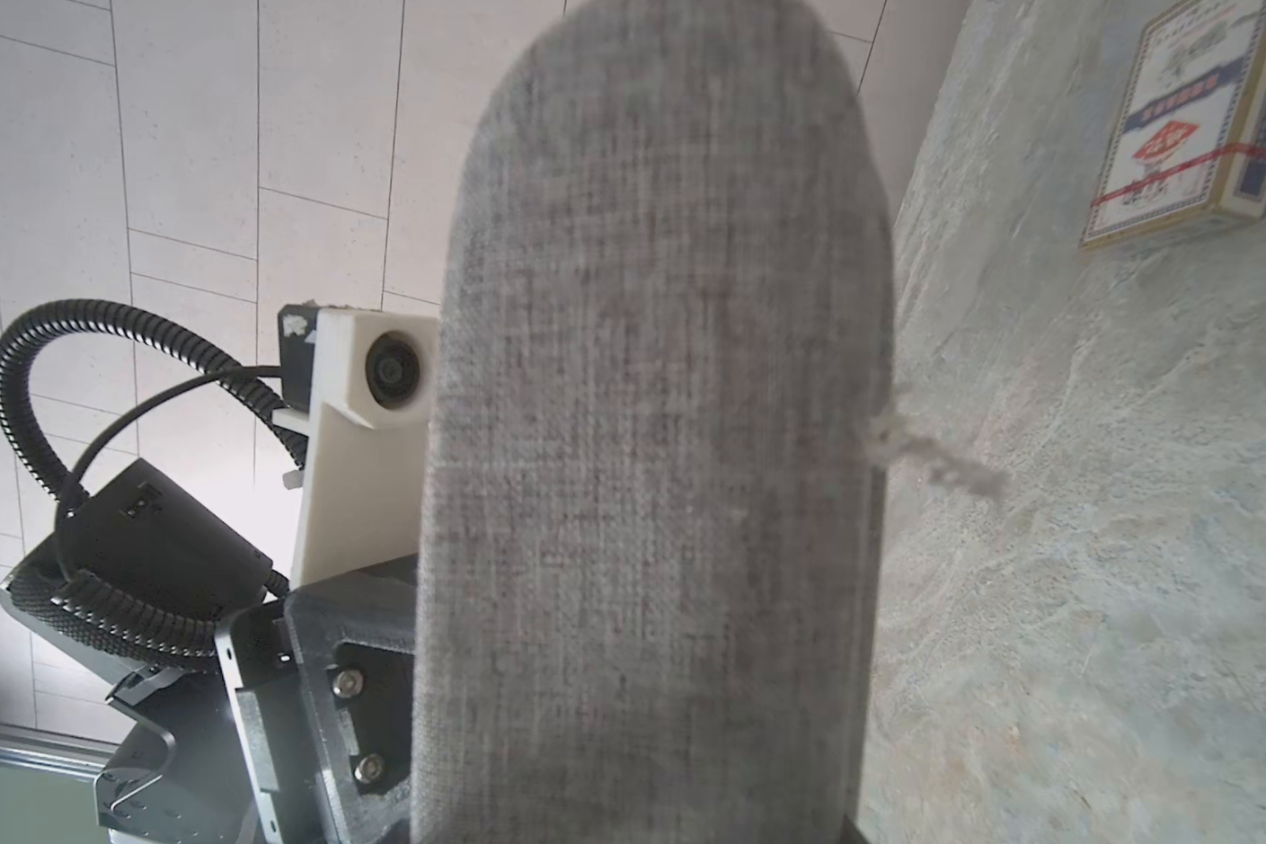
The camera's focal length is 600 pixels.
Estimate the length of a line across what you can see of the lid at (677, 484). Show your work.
Actual span: about 5.4 cm
Endpoints: (427, 466), (882, 499)
Span in pixels = sqrt((882 - 427)^2 + (499 - 466)^2) = 456 px
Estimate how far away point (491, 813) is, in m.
0.071
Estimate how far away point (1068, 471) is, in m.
0.280
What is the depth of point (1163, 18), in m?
0.265
